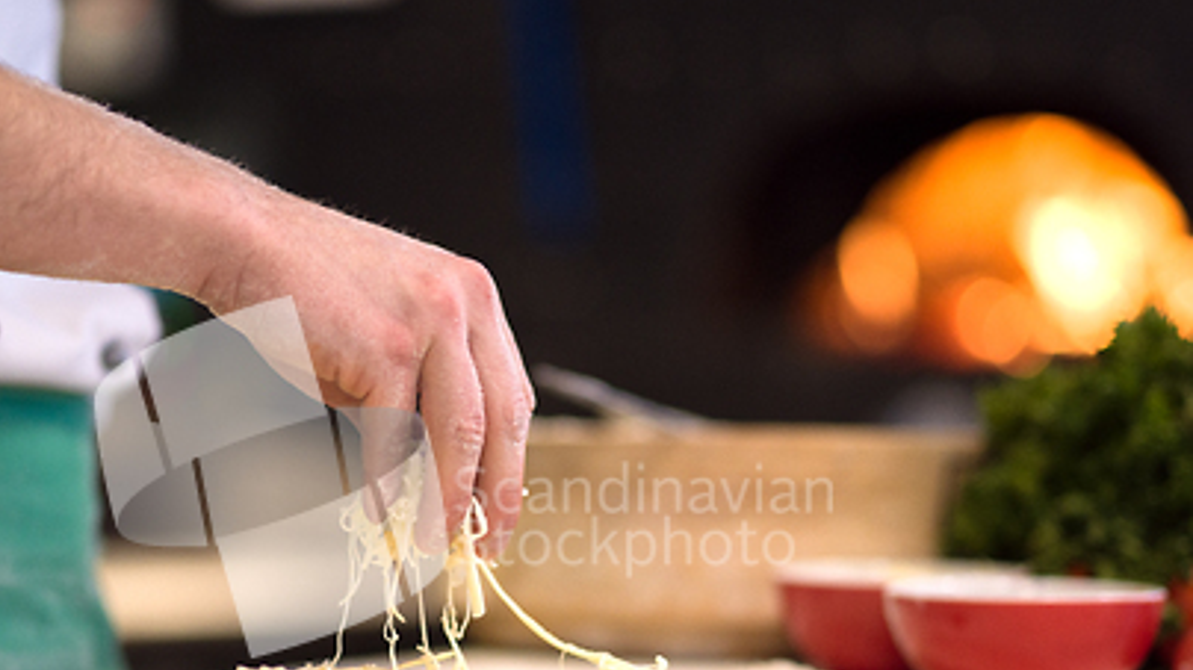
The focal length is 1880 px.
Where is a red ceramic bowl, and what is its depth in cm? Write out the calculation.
Position in the image: (1023, 633)
Edges: (893, 630), (1156, 636)
Size in the image = √((1156 - 893)² + (636 - 630)²) = 263 px
Real size ≈ 10.9 cm
Depth = focal length × real size / size in the image = 1880 × 10.9 / 263 = 77.9 cm
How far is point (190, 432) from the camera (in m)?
0.787
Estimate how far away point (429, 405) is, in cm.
68.6
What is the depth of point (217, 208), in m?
0.661
